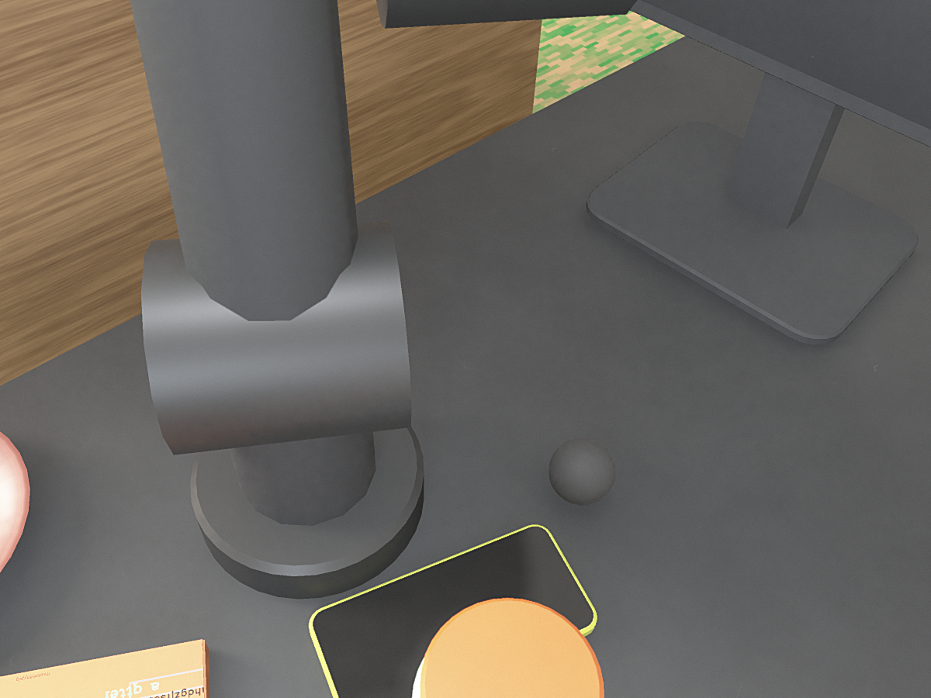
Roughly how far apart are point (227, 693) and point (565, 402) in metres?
0.270

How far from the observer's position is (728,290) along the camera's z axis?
2.168ft

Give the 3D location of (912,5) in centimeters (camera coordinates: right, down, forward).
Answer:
(26.5, -20.4, 54.1)

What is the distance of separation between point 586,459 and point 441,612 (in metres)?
0.118

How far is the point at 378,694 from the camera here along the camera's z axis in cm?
46.4

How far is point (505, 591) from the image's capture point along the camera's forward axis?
1.650 feet

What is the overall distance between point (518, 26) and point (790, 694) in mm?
875

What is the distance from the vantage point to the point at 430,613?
49.3 cm

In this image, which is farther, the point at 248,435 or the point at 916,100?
the point at 916,100

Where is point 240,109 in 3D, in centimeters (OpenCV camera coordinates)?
(-8.3, -8.8, 33.6)

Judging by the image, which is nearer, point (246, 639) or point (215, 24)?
point (215, 24)

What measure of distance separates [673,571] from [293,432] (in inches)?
9.53

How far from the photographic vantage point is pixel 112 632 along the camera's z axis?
1.605 ft

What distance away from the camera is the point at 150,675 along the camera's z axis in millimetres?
462

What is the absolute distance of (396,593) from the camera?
50.0cm

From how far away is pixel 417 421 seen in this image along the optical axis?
1.926ft

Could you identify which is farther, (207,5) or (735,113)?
(735,113)
